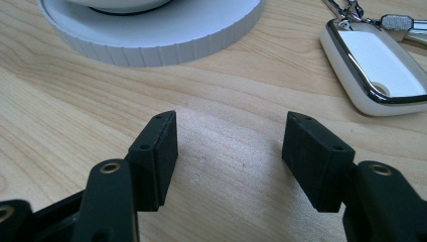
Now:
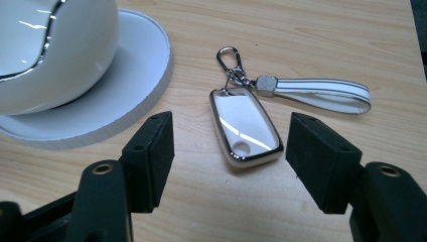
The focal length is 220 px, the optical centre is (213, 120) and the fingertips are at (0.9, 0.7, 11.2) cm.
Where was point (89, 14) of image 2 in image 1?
out of view
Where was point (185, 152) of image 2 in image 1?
[293, 90]
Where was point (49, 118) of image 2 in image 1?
[116, 23]
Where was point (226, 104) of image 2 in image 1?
[349, 39]
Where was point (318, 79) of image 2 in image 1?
out of view
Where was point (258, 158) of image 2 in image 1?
[407, 104]
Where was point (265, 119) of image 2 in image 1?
[406, 63]
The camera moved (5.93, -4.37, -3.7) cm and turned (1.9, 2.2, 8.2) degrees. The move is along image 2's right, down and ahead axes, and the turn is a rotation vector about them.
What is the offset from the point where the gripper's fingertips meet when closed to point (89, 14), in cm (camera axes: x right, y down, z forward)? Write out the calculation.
Match in image 1: out of view, so can't triangulate
Estimated depth ≈ 13.0 cm
Right of the camera ≈ -7.4 cm
Down from the camera ≈ -6.4 cm
Offset = (right, down, depth) - fingertips = (-7.4, -6.4, 13.0) - (0.9, 0.7, 11.2) = (-8.3, -7.1, 1.8) cm
Would the fingertips close on that exact spot? no
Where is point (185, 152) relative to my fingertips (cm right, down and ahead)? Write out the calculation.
Match in image 1: (293, 90)
Lens distortion: small
Without the rotation = (293, 90) rotated by (-1.9, -2.2, -8.2) degrees = (279, 87)
Shift in x = 279 - 185 = 94 px
Pixels from centre = 279 - 213 = 66 px
Depth = (focal length × move right - pixels from centre × move ahead) / shift = (220 × 5.93 - 66 × (-3.7)) / 94 = (1304.6 - (-244.2)) / 94 = 1548.8 / 94 = 16.5 cm
Right of the camera = (x - centre x) × depth / focal length = (185 - 213) × 16.5 / 220 = -2.1 cm
Down from the camera = (y - centre y) × depth / focal length = (152 - 120) × 16.5 / 220 = 2.4 cm
Offset = (right, down, depth) - fingertips = (-2.1, 2.4, 16.5) - (0.9, 0.7, 11.2) = (-3.0, 1.7, 5.3) cm
Would the fingertips close on that exact spot? no
